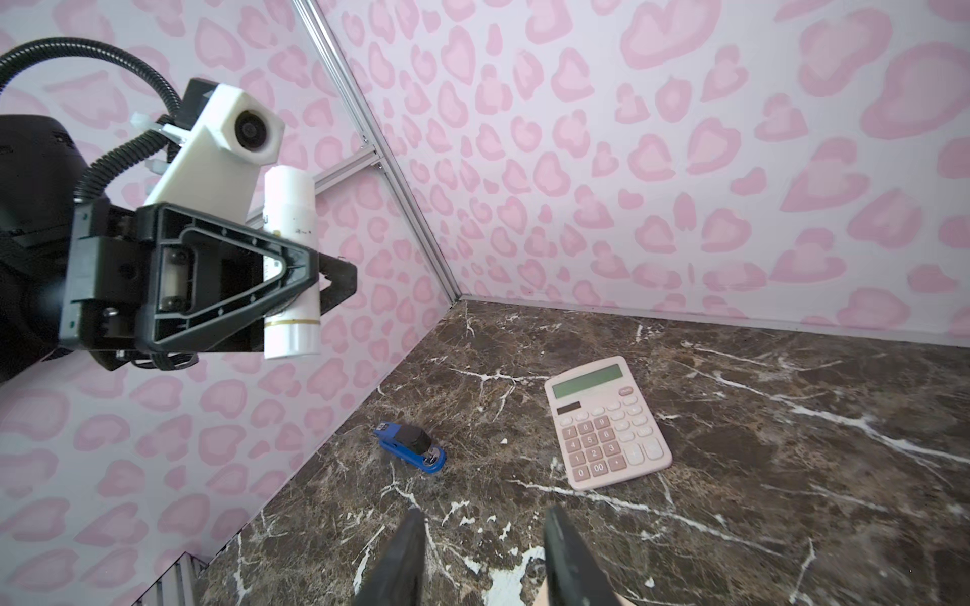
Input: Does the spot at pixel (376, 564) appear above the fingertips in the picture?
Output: No.
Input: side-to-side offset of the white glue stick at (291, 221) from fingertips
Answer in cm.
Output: Left: 9.3 cm.
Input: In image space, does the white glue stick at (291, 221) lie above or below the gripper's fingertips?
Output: Above.
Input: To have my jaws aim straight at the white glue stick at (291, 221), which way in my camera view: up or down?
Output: Up.
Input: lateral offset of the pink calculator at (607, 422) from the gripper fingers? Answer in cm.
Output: Right: 16.3 cm.
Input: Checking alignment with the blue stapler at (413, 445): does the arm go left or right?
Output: Left.
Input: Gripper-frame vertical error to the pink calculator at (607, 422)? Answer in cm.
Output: Down: 23.3 cm.
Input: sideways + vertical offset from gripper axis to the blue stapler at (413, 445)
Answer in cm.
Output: Left: 9.6 cm and down: 30.7 cm.
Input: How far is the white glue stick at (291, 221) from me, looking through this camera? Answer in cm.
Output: Roughly 17.0 cm.
